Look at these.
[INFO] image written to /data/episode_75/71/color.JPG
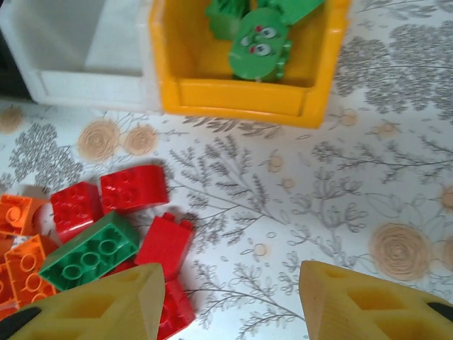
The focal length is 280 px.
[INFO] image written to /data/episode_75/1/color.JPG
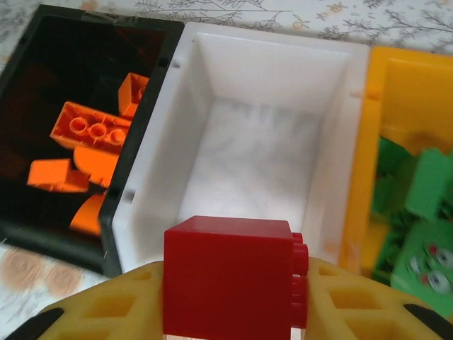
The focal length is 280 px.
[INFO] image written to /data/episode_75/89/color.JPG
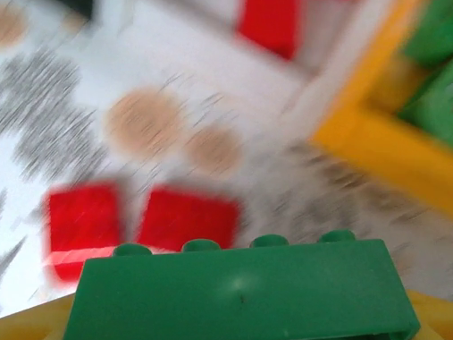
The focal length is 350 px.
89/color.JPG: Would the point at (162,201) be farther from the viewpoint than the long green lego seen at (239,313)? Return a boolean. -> True
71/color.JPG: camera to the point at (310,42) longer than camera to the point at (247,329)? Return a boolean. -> True
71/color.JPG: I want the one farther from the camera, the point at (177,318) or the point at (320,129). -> The point at (320,129)
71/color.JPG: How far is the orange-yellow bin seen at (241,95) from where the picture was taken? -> Around 195 millimeters
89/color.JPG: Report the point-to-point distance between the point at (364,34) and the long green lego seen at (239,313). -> Around 119 millimeters
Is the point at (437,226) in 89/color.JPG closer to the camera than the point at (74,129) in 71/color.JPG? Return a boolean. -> True
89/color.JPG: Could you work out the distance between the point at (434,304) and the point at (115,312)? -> Around 67 millimeters
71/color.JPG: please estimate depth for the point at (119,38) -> Around 275 millimeters
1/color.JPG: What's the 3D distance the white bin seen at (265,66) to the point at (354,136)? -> Around 82 millimeters
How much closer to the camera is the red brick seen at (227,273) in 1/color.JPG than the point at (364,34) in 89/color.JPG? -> 62 millimeters
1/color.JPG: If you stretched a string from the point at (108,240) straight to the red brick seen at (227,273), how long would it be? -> Around 114 millimeters
